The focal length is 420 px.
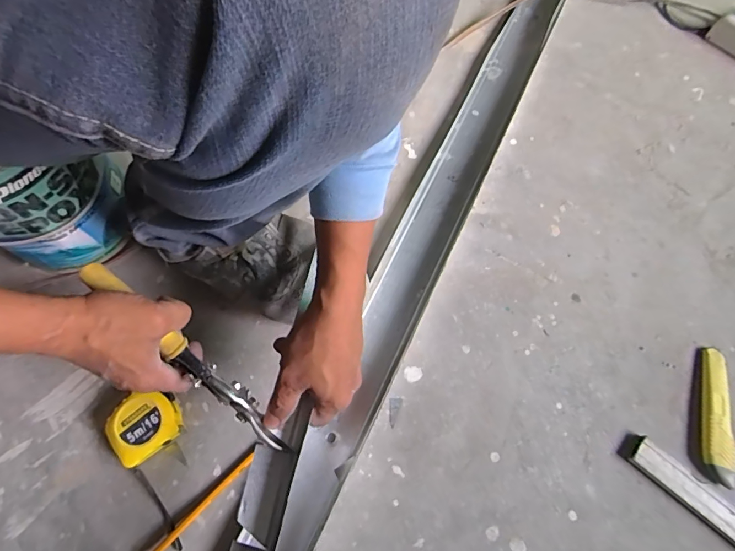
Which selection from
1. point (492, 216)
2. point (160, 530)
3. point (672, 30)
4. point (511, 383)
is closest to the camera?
point (160, 530)

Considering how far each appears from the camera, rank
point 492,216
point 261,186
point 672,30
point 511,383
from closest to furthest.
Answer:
point 261,186
point 511,383
point 492,216
point 672,30

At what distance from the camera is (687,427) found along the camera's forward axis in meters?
0.51

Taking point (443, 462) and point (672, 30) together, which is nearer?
point (443, 462)

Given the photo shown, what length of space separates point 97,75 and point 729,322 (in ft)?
2.34

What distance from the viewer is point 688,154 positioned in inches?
26.26

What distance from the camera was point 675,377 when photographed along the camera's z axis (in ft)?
1.73

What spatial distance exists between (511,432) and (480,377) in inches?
2.78

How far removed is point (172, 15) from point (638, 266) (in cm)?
64.1

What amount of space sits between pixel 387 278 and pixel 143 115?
0.44 meters

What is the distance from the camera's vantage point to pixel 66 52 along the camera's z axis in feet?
0.42

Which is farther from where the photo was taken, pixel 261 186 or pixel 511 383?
pixel 511 383

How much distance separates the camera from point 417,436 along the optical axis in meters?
0.49

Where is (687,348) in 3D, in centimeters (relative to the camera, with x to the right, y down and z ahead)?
(40.5, 9.3, 54.0)

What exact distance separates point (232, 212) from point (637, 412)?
520 millimetres

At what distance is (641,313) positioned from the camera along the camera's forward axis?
56.0cm

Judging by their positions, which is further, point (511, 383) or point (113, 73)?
point (511, 383)

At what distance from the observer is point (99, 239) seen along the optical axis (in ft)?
1.71

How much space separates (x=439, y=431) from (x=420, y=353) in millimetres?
93

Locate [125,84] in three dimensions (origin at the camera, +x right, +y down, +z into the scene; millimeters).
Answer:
(-77, -60, 133)

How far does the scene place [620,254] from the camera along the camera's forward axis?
593 mm

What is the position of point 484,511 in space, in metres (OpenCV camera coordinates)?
(0.127, 0.258, 0.462)

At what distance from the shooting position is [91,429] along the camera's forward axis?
1.561 feet
